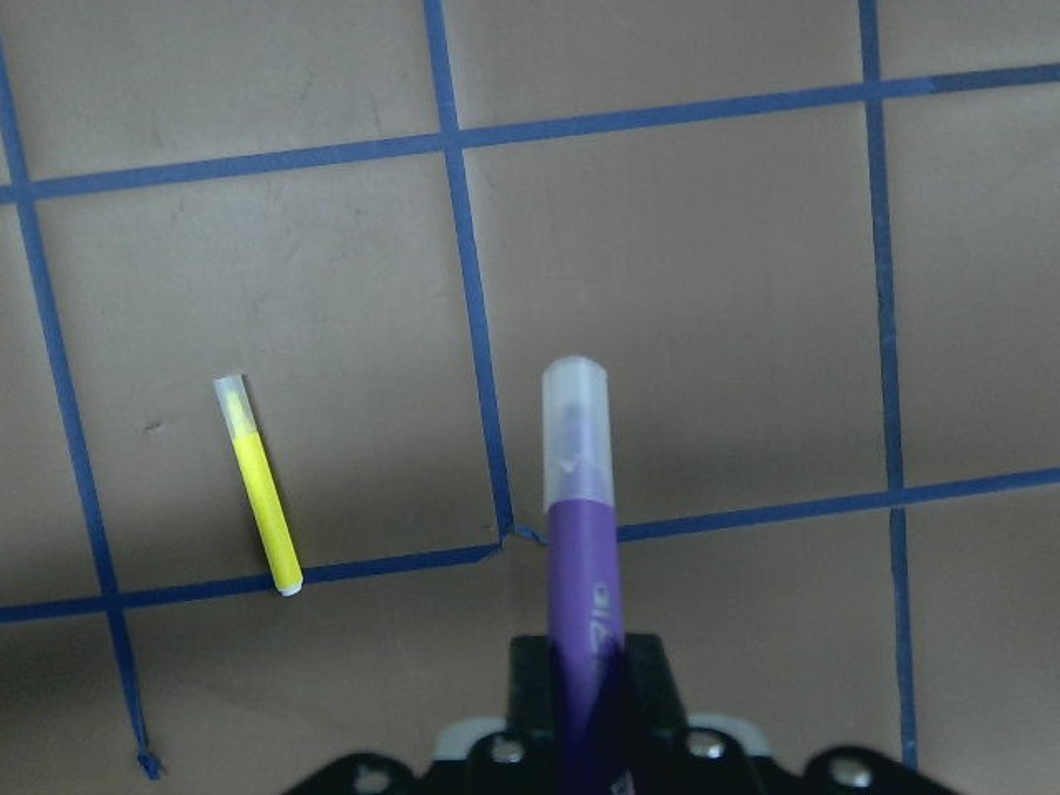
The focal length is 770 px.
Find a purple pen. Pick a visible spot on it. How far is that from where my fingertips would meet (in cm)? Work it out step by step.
Where the fingertips would meet: at (593, 676), depth: about 16.0 cm
Purple pen: at (587, 636), depth: about 14.9 cm
Ahead = object depth - fingertip depth = 14.9 - 16.0 = -1.1 cm
Right of the fingertips: about -0.2 cm
Down from the fingertips: about -1.2 cm
Total distance = sqrt(ahead^2 + right^2 + down^2) = sqrt((-1.1)^2 + (-0.2)^2 + (-1.2)^2) = 1.6 cm
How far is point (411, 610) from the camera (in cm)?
46.3
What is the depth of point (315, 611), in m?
0.46
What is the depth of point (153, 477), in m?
0.45
